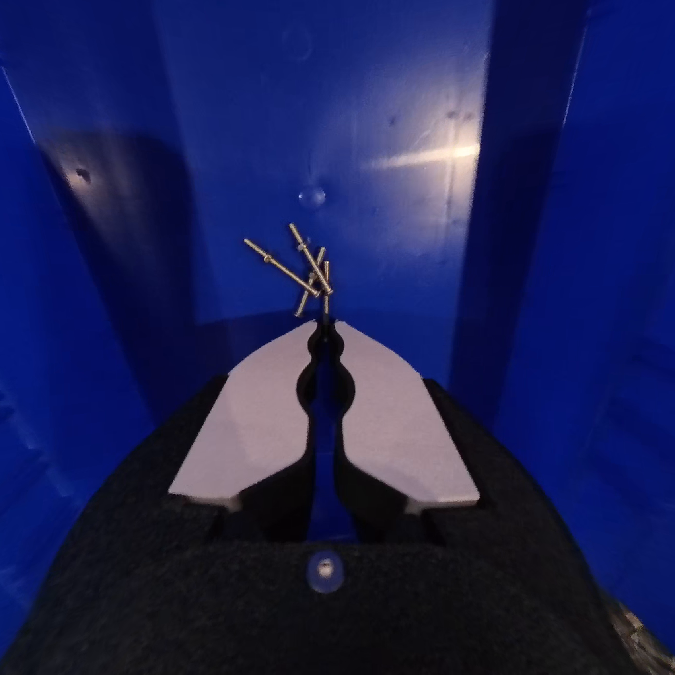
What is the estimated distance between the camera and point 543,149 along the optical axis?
12.1cm

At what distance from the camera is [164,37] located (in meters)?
0.10

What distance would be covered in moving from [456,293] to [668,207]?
0.07 meters

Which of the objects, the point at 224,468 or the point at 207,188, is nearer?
the point at 224,468

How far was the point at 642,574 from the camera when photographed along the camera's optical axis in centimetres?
10.8

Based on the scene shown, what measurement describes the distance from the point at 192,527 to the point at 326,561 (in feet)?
0.08

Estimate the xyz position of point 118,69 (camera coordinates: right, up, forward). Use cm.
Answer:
(-6.9, 8.3, 10.2)

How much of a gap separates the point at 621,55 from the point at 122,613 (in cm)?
17.2

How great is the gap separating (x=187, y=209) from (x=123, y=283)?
1.63 inches

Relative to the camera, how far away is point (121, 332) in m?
0.14

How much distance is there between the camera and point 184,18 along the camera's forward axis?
99 millimetres

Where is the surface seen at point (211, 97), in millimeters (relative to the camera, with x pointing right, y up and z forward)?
(-42, 78, 107)

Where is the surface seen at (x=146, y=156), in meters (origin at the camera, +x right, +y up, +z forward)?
(-0.067, 0.062, 0.112)

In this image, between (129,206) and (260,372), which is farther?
(129,206)

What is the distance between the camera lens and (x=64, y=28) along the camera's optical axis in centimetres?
9.7

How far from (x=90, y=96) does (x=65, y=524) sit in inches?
5.69

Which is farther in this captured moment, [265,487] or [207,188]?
[207,188]

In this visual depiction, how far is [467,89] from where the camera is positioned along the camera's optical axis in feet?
0.37

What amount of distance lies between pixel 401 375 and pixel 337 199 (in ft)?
0.23

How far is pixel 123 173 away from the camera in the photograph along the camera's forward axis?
0.11 m

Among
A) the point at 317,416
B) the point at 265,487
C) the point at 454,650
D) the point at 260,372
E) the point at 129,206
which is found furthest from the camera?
the point at 317,416

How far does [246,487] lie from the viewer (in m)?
0.06

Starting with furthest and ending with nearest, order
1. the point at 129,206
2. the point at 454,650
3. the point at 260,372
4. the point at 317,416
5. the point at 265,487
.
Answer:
the point at 317,416 → the point at 129,206 → the point at 260,372 → the point at 265,487 → the point at 454,650
